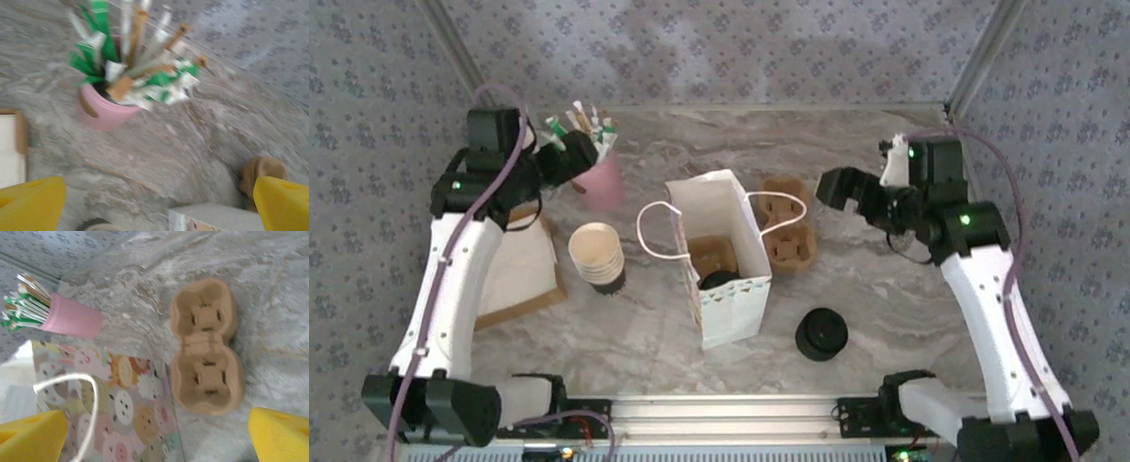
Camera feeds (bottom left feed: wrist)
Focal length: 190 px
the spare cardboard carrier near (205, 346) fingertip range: 214 mm
